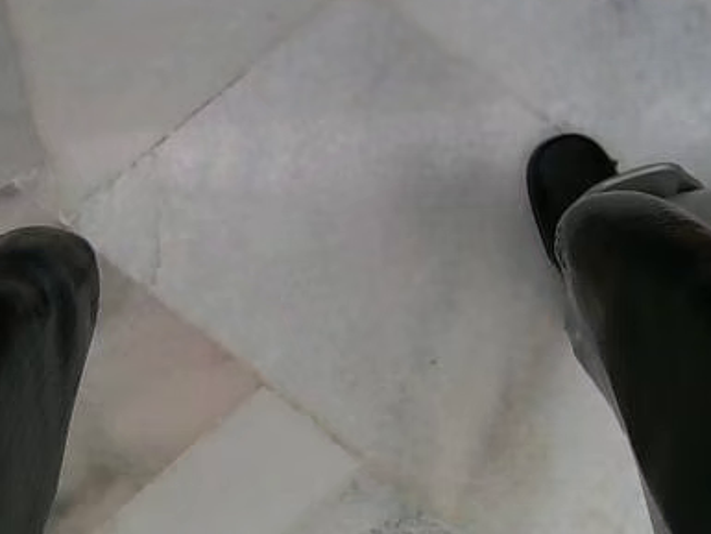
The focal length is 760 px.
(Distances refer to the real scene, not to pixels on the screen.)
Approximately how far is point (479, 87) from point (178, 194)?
0.268 m

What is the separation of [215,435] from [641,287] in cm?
61.5

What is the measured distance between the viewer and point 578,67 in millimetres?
613

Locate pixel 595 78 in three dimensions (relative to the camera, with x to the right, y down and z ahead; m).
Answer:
(0.192, -0.152, 0.614)

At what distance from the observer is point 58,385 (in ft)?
0.274

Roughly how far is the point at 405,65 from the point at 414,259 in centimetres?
16.0

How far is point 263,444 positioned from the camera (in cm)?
66.4

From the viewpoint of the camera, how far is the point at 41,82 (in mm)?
632

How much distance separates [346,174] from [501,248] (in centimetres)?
14.1

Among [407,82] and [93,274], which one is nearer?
[93,274]

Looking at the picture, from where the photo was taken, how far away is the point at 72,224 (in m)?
0.648

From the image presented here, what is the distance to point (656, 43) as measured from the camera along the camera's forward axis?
24.03 inches

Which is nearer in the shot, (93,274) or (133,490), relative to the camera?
(93,274)

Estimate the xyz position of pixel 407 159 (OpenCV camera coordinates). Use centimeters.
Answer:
(4.2, -8.9, 62.5)

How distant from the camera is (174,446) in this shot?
669 mm

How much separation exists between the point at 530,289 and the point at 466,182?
0.334ft

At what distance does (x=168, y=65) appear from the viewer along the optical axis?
2.046 feet

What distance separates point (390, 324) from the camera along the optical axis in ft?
2.109

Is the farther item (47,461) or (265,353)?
(265,353)

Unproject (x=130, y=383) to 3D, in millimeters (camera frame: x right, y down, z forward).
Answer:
(-200, 103, 664)

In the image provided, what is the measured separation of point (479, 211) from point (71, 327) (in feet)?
1.834
